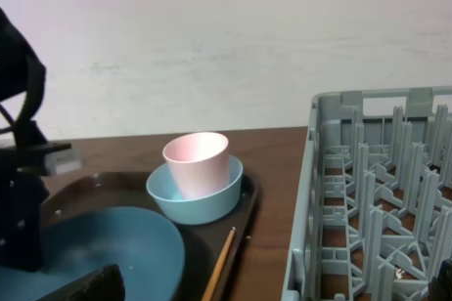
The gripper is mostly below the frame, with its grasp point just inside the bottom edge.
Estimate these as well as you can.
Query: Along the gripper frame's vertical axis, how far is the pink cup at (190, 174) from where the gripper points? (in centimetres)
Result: 7.4 centimetres down
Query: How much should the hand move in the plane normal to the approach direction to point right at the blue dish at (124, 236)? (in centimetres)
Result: 15.8 centimetres left; 12.6 centimetres down
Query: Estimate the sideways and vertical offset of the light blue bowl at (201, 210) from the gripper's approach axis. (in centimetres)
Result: 8.4 centimetres left; 11.7 centimetres down
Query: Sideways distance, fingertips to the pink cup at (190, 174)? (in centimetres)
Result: 9.3 centimetres left
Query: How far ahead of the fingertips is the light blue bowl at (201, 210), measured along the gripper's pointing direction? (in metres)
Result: 0.241 metres
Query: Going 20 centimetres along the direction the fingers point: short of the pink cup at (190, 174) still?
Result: Yep
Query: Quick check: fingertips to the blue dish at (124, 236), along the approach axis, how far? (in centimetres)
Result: 20.4 centimetres
